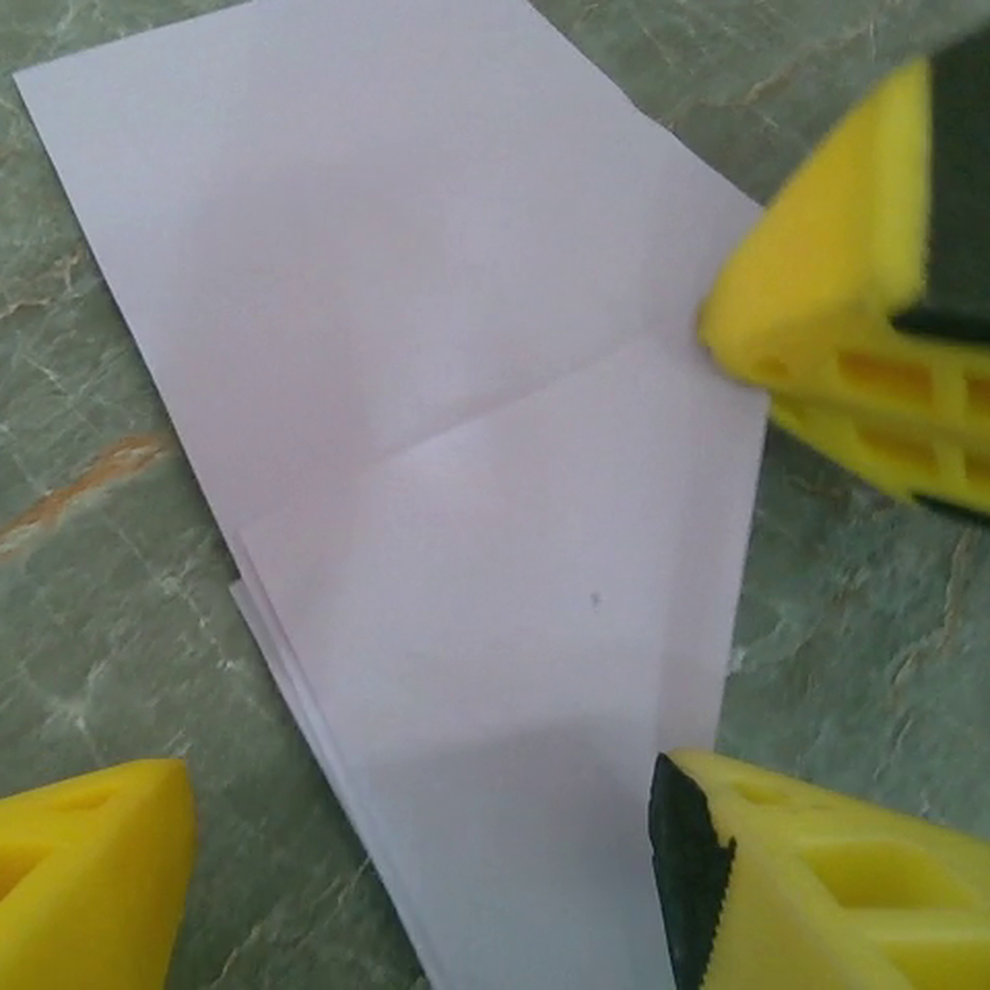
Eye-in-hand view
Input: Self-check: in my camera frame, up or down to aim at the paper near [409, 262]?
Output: up
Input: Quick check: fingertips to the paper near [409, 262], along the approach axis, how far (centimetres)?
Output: 8.2cm
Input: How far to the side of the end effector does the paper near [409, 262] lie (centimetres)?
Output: 0.2cm to the left
